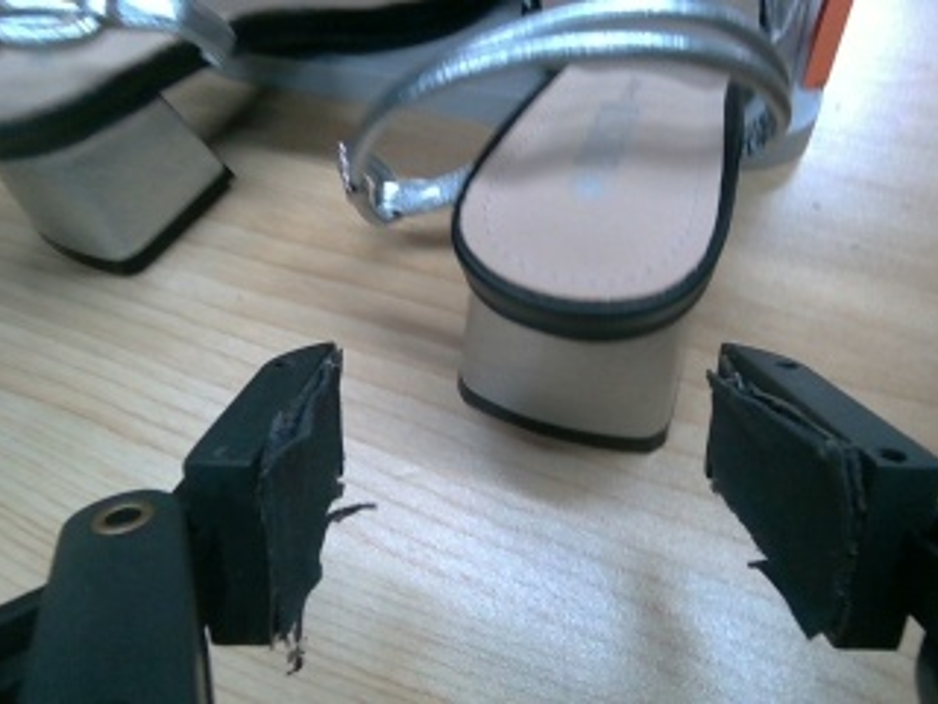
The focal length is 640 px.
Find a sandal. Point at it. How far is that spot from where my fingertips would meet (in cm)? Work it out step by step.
Where the fingertips would meet: pixel (520, 387), depth: about 11.2 cm
Sandal: pixel (593, 195), depth: about 12.5 cm
Ahead = object depth - fingertip depth = 12.5 - 11.2 = 1.3 cm
Right of the fingertips: about 1.5 cm
Down from the fingertips: about -3.7 cm
Straight-line distance = sqrt(ahead^2 + right^2 + down^2) = sqrt(1.3^2 + 1.5^2 + (-3.7)^2) = 4.2 cm
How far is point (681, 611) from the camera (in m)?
0.13
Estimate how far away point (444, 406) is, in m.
0.16
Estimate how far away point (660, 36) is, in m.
0.12
